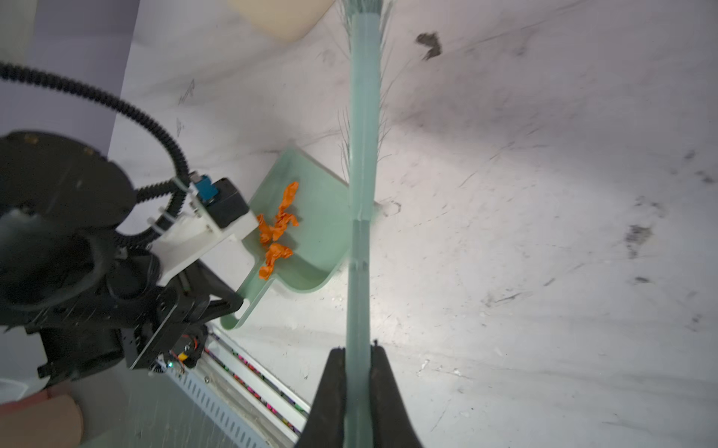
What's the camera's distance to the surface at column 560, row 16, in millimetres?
231
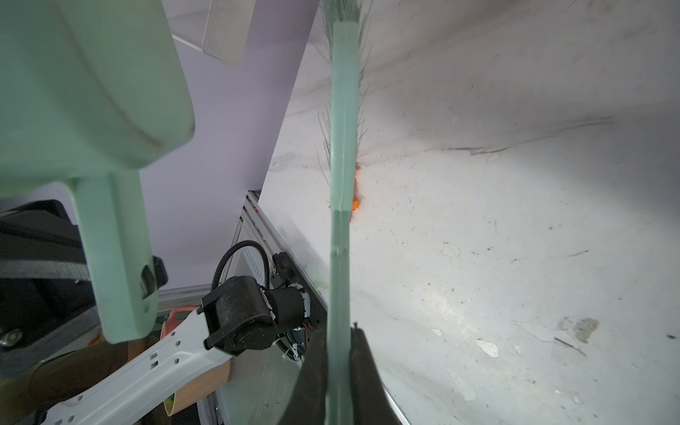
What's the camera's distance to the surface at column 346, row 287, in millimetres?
91
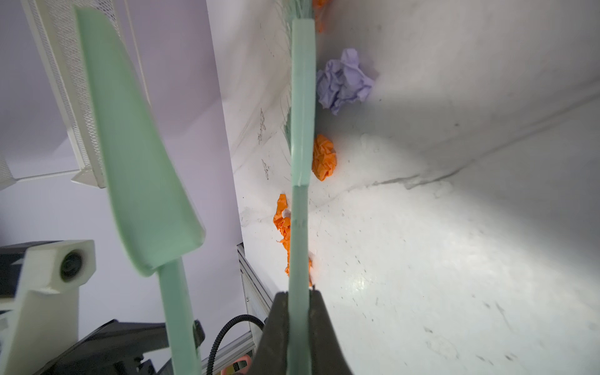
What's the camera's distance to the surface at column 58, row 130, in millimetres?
336
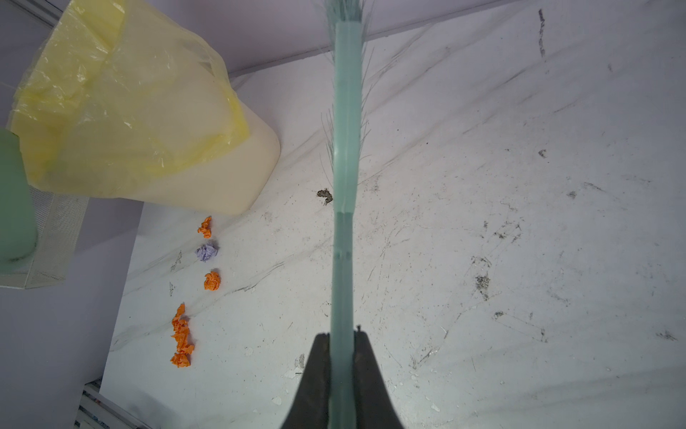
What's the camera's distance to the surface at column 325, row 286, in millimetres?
379
